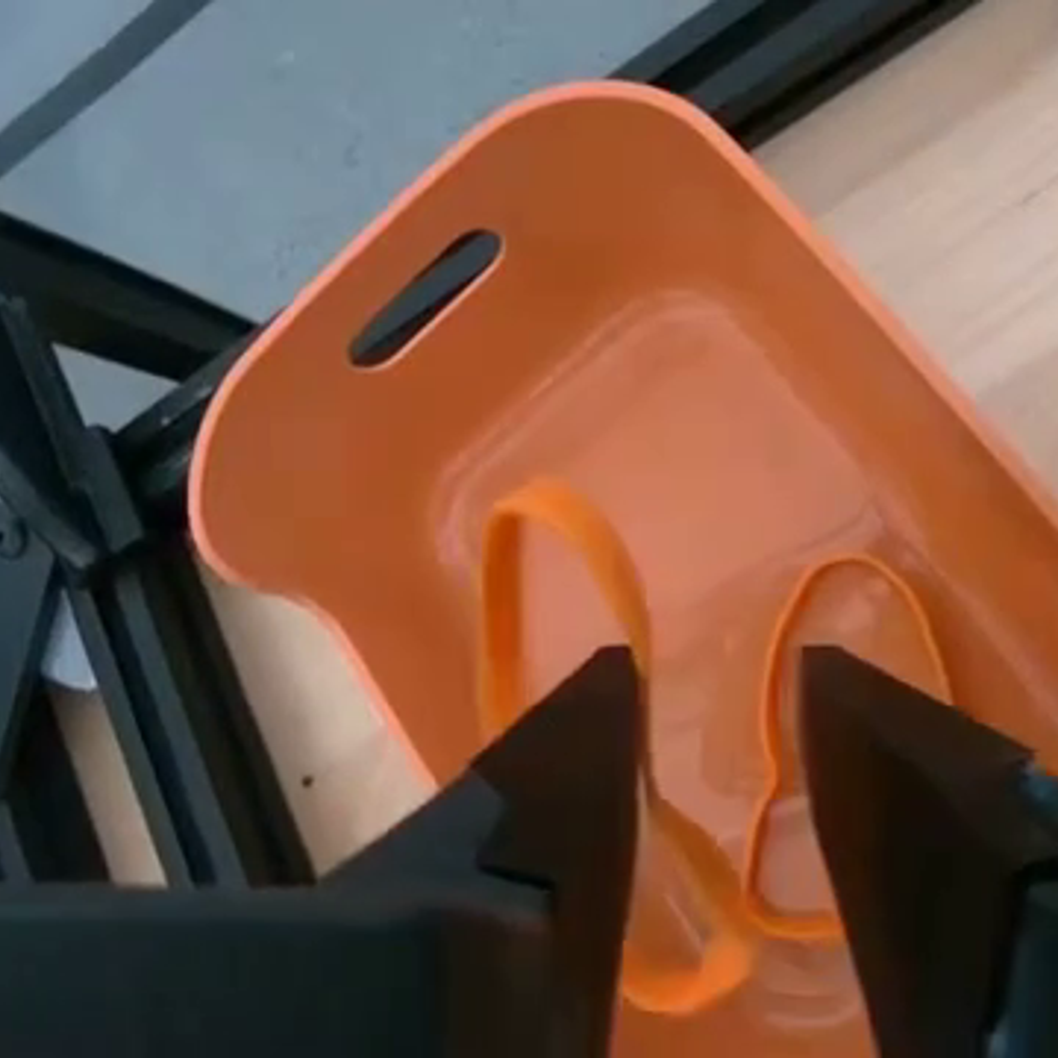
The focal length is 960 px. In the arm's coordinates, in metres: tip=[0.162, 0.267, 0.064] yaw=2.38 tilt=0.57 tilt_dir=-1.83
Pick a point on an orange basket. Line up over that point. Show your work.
Orange basket: pixel (665, 362)
Going straight down, the gripper lands at: (799, 691)
Offset right in the image ≈ -0.024 m
Offset up in the image ≈ 0.063 m
Image right, in the arm's axes = (cos(yaw), sin(yaw)) = (cos(2.38), sin(2.38)) = (-0.724, 0.690)
Image up, in the arm's axes = (-sin(yaw), cos(yaw)) = (-0.690, -0.724)
Move = offset right * image right + offset up * image up = -0.024 * (-0.724, 0.690) + 0.063 * (-0.690, -0.724) = (-0.026, -0.062) m
New position = tip + move = (0.162, 0.267) + (-0.026, -0.062) = (0.136, 0.205) m
Distance to move = sqrt((-0.026)^2 + (-0.062)^2) = 0.067 m
Lined up before the move (within 0.02 m)? 0.067 >= 0.02, so no
